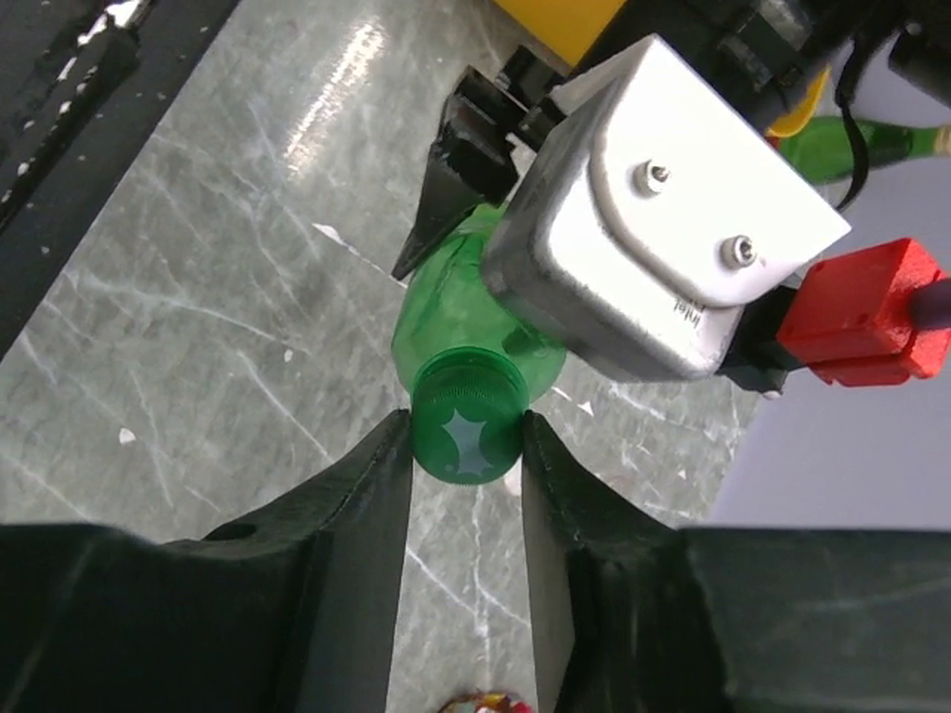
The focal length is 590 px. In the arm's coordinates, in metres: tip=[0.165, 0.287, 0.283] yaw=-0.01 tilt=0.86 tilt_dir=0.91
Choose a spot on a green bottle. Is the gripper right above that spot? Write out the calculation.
Green bottle: pixel (473, 364)
Where the gripper would land: (465, 425)
Gap right in the image ~ 0.005 m
Gap up in the image ~ 0.015 m
Image right, in the arm's axes = (cos(yaw), sin(yaw)) = (cos(-0.01), sin(-0.01)) = (1.000, -0.010)
Image up, in the arm's axes = (-sin(yaw), cos(yaw)) = (0.010, 1.000)
Move = gap right * image right + gap up * image up = 0.005 * (1.000, -0.010) + 0.015 * (0.010, 1.000) = (0.005, 0.015) m
Goal = tip + move = (0.165, 0.287) + (0.005, 0.015) = (0.170, 0.302) m
Length of the move = sqrt(0.005**2 + 0.015**2) = 0.016 m
Lined up (within 0.02 m)? 0.016 < 0.02, so yes
